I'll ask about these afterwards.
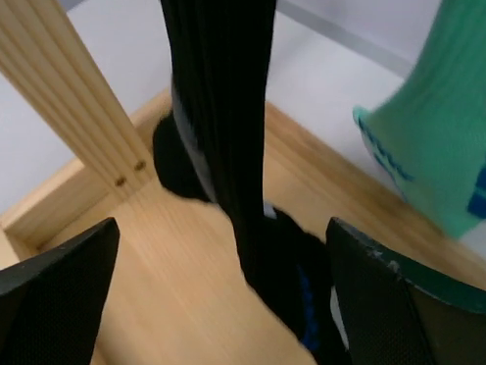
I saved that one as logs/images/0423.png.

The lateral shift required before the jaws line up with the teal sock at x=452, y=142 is 0.102 meters to the right.
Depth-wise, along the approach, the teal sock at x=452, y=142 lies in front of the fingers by 0.038 meters.
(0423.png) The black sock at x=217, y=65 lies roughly 0.083 meters from the fingertips.
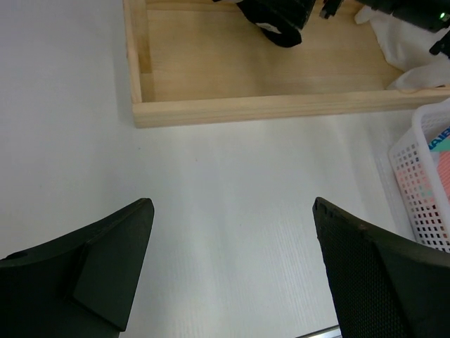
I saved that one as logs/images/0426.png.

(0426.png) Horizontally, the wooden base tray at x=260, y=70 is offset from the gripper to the right.
